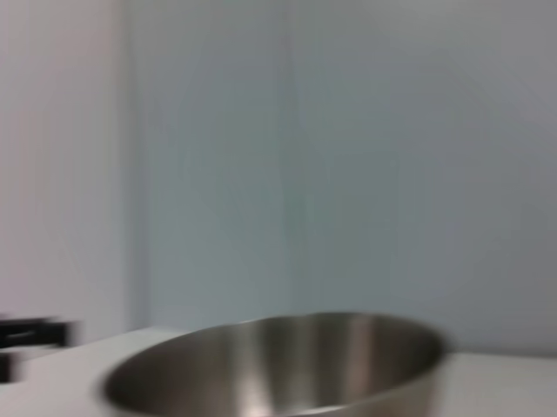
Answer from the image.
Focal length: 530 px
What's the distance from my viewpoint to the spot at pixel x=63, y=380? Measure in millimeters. 697 millimeters
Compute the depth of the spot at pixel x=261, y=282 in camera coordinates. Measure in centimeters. 77.0 centimeters
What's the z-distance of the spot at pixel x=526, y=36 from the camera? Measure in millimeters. 544 millimeters
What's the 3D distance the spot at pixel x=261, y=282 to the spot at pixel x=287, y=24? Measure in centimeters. 36.5 centimeters
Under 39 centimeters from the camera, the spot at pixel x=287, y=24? no
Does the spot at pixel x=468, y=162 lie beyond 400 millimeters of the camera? yes
